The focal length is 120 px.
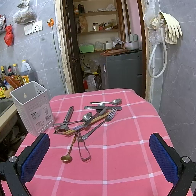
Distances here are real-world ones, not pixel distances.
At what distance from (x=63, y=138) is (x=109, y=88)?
3.500 ft

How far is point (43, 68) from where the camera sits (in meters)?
0.886

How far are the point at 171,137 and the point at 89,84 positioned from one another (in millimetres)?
1399

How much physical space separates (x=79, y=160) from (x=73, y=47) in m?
1.602

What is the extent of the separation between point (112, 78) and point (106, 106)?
86.7 cm

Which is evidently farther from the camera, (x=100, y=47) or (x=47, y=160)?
(x=100, y=47)

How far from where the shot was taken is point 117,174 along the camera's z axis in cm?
21.7

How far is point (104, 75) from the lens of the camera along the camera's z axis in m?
1.506

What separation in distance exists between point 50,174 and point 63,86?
81.9 cm

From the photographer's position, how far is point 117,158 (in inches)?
10.12

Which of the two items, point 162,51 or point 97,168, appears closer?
point 97,168

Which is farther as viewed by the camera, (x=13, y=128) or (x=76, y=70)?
(x=76, y=70)

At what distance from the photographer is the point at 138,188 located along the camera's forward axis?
17.4 centimetres

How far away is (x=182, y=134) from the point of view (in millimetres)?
675

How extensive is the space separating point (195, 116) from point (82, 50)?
185.6 centimetres

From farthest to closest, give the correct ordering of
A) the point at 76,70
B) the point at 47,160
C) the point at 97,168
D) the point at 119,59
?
the point at 76,70 > the point at 119,59 > the point at 47,160 > the point at 97,168

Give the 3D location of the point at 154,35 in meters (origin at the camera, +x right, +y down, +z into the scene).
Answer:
(0.409, -0.451, 0.693)

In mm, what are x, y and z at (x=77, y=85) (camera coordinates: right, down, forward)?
(-304, -181, 1718)

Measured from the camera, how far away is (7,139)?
0.727 meters

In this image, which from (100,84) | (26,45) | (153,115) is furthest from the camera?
(100,84)

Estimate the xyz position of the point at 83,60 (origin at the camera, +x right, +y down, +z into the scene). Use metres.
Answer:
(-0.260, -0.684, 2.055)

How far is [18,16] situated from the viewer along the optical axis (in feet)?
1.934

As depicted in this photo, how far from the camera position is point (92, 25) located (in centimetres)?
189.6
